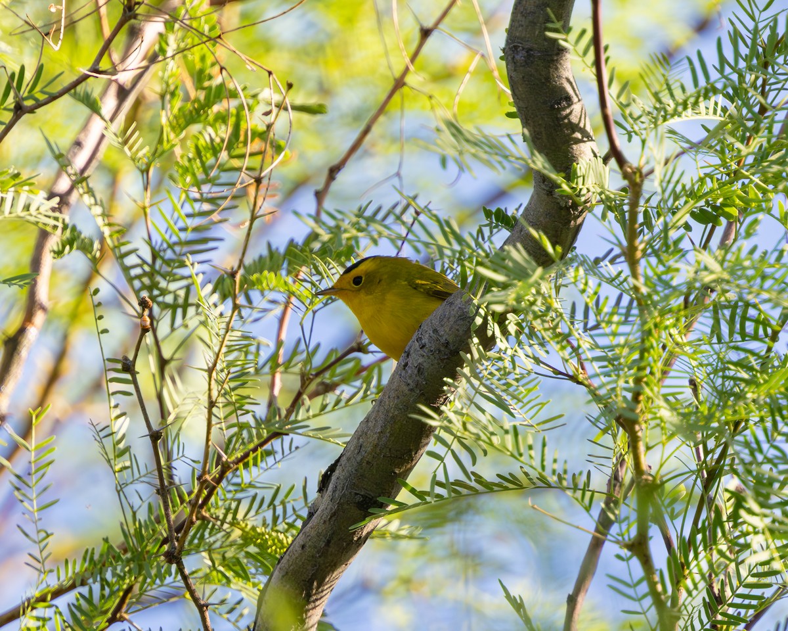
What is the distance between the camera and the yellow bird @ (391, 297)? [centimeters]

57

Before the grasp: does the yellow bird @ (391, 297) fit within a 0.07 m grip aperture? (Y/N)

Y

